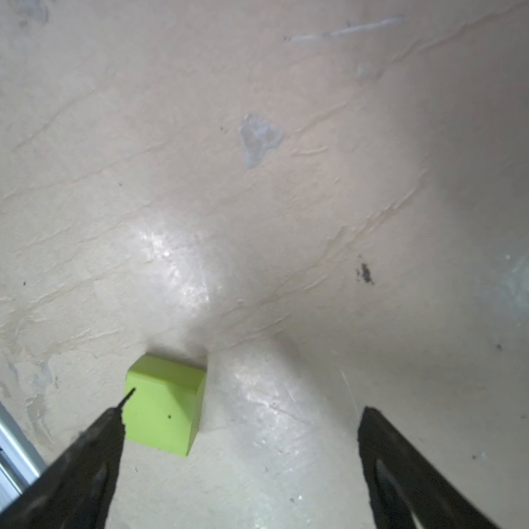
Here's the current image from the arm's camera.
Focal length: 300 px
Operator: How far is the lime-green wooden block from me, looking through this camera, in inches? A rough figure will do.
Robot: 5
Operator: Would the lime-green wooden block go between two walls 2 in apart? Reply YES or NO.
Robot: YES.
